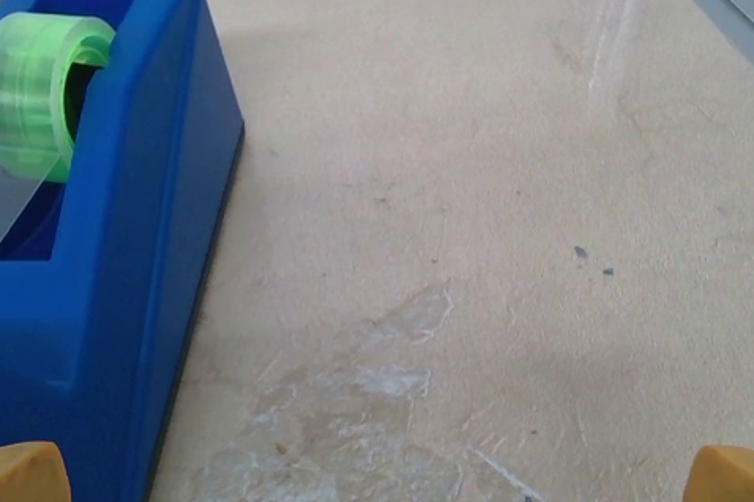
Q1. Is the gap between the fingertips and the green roll smaller than 5.6cm?
A1. no

